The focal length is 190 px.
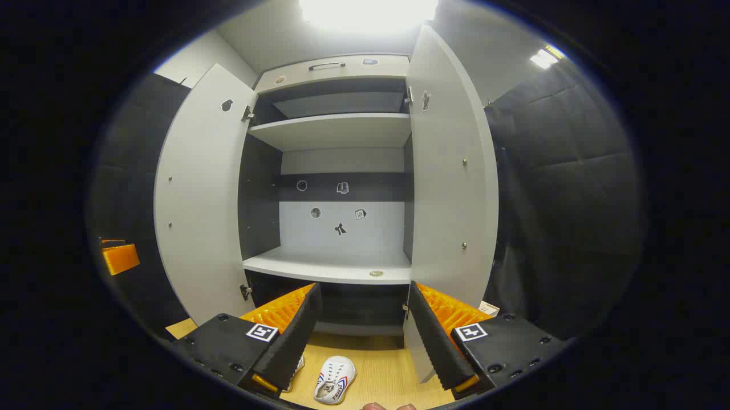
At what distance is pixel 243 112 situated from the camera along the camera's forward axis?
35.3cm

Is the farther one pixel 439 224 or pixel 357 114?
pixel 357 114

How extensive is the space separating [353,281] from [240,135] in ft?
1.706

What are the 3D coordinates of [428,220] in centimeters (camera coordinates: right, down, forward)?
(10.6, 2.3, 29.9)

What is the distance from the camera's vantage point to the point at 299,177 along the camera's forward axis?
66.1 cm

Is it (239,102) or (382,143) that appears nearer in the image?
(239,102)

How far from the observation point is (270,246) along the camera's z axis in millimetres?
583

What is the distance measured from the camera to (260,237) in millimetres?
523

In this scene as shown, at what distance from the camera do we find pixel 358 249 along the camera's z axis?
0.666 m

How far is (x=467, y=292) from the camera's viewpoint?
5.79 inches

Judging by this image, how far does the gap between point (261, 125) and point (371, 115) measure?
0.314 meters

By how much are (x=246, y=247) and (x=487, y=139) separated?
58.7cm

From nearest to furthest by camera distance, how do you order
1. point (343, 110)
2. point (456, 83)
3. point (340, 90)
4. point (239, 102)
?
point (456, 83), point (239, 102), point (340, 90), point (343, 110)

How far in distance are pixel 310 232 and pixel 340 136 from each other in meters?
0.409

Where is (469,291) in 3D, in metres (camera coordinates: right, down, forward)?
(0.105, 0.095, 0.144)

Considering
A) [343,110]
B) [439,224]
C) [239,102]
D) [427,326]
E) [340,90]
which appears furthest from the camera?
[343,110]

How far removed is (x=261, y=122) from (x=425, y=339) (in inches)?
26.31

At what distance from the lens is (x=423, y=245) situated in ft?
1.033

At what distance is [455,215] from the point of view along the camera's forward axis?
195mm

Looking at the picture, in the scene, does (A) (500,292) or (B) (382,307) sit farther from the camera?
(A) (500,292)

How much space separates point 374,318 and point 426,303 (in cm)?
45.8

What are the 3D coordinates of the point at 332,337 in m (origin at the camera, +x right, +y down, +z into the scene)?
(-0.113, 0.485, 0.451)

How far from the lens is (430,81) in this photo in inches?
8.52
